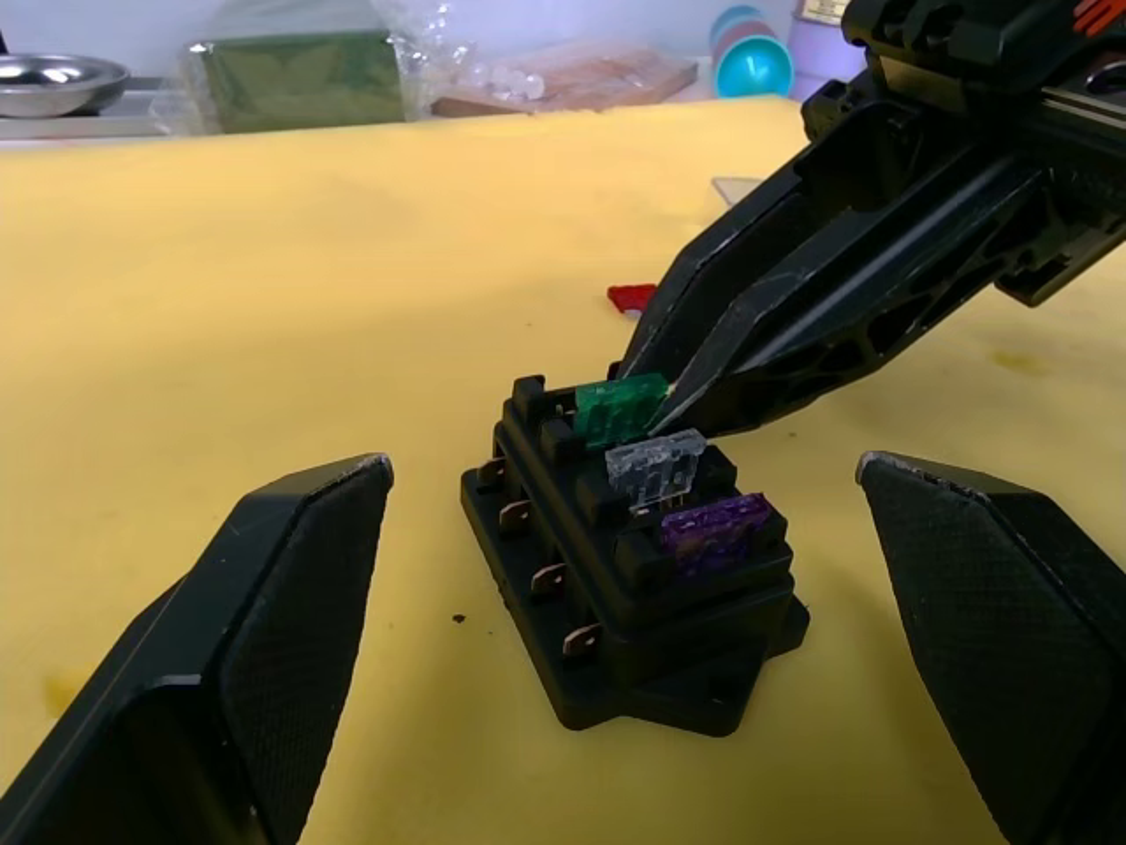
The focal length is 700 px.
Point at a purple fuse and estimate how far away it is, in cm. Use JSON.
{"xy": [709, 537], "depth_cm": 10.8}
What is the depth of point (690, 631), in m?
0.113
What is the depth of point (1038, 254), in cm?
12.9
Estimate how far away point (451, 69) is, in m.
0.518
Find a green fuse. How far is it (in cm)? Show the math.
Position in the image: (616, 409)
Endpoints: (575, 419), (660, 404)
Size in pixels = sqrt((660 - 575)^2 + (419 - 404)^2) = 86 px
Real size ≈ 1.6 cm
Depth = focal length * real size / size in pixels = 700 * 1.6 / 86 = 13.0 cm
